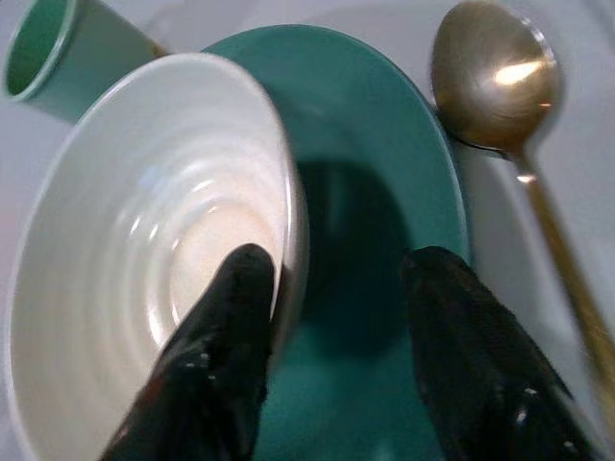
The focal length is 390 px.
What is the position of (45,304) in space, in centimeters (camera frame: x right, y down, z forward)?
(-11.4, 3.4, 16.9)

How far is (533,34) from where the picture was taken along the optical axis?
0.431 ft

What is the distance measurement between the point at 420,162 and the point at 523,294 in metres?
0.053

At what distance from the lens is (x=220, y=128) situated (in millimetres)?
151

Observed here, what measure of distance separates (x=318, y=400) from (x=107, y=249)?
119 millimetres

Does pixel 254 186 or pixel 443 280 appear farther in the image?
pixel 254 186

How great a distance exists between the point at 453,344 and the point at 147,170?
0.150 metres

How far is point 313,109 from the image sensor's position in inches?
6.66

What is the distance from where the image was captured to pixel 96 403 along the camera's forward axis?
155 millimetres

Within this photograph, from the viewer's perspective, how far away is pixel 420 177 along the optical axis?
0.131 m

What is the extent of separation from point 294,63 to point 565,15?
0.101 metres

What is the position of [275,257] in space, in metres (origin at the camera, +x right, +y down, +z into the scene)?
(-0.011, 0.011, 0.138)

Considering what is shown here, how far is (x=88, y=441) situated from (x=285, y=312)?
10.8 centimetres

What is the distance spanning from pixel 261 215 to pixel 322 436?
0.080 m

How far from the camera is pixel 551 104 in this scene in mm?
128

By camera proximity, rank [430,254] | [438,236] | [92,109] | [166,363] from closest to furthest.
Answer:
[166,363], [430,254], [438,236], [92,109]

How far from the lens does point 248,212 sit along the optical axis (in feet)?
0.514

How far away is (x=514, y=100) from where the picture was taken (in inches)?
5.17

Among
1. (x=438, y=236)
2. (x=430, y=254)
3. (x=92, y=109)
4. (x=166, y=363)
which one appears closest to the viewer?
(x=166, y=363)

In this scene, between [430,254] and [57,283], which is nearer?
[430,254]

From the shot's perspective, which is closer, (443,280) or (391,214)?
(443,280)

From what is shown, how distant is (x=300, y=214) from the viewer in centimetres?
9.8

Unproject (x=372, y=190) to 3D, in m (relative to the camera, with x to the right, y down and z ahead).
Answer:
(0.024, -0.013, 0.146)
